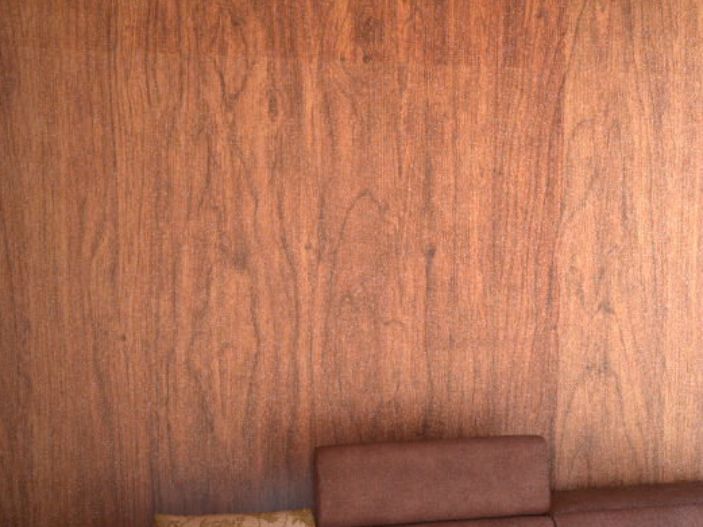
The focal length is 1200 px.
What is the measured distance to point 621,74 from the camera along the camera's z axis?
337 centimetres

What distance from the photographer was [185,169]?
3.14 m

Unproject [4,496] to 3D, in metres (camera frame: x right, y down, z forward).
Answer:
(-0.88, 0.59, 3.11)

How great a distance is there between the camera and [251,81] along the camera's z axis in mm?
3155

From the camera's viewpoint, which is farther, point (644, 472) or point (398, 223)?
point (644, 472)

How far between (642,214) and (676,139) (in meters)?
0.24

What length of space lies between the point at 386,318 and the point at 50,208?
0.92 metres

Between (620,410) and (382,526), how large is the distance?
2.53 ft

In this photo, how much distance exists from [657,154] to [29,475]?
1.93m

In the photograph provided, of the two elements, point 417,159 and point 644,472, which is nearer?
point 417,159

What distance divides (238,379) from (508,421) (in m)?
0.78

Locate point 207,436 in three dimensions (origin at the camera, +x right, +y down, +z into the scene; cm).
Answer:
(-38, 46, 321)

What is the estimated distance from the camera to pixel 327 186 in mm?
3220

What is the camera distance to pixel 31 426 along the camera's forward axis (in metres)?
3.11

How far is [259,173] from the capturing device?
10.4ft

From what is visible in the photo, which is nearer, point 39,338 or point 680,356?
point 39,338

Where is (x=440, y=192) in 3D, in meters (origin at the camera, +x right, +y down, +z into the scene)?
(0.25, -0.20, 3.28)

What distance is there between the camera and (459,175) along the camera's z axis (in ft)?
10.8

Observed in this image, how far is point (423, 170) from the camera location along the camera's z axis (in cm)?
327

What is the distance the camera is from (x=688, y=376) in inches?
137

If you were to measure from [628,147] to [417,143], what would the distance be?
63cm
